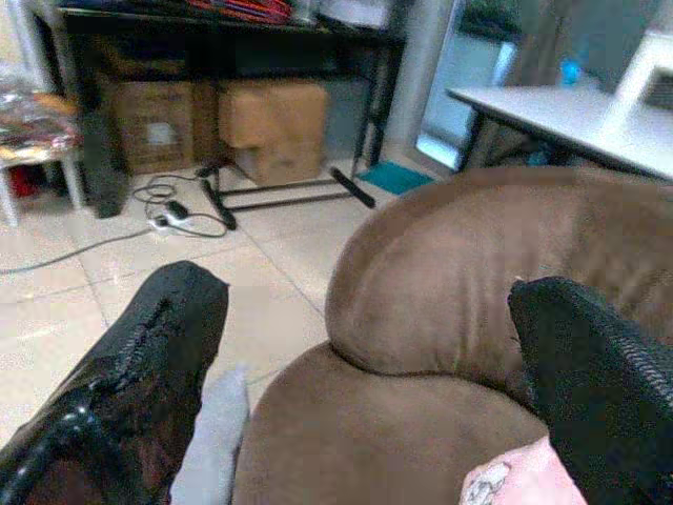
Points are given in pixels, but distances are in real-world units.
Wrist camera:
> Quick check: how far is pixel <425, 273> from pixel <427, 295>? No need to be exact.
~3 centimetres
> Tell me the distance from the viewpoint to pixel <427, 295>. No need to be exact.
Estimated at 60 centimetres.
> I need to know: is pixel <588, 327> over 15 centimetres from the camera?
no
